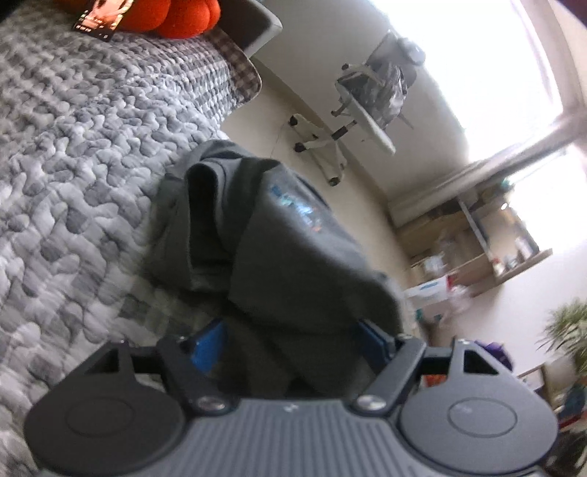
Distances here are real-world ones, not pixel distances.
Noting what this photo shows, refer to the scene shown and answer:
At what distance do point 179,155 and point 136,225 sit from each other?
9.4cm

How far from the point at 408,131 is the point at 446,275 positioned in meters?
1.270

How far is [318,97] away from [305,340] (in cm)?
226.2

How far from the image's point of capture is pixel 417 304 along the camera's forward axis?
187.2 cm

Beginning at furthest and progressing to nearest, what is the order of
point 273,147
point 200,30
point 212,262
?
point 273,147 → point 200,30 → point 212,262

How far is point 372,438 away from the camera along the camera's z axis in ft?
0.154

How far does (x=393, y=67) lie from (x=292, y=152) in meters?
0.914

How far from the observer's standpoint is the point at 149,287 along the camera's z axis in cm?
16.9

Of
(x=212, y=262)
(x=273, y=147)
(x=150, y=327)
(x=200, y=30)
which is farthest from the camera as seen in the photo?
(x=273, y=147)

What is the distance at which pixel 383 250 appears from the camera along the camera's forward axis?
79.04 inches

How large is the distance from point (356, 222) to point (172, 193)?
171.2 centimetres

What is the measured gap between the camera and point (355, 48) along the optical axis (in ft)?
5.297

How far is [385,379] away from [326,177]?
1.807m

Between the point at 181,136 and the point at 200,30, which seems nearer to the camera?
the point at 181,136

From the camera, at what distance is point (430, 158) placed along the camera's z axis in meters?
2.209

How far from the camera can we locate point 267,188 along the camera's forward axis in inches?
7.00

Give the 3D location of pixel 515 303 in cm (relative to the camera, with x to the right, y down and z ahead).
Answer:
(169.2, 34.0, 152.7)

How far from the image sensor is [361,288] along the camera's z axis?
15.7cm

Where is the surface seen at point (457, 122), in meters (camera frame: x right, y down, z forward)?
(1.499, -1.225, 1.904)

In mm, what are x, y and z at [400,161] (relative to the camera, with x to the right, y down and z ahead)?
(1017, -895, 2284)

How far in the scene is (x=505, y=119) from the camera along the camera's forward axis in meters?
1.760

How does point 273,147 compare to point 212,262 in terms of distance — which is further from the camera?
point 273,147

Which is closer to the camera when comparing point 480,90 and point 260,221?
point 260,221
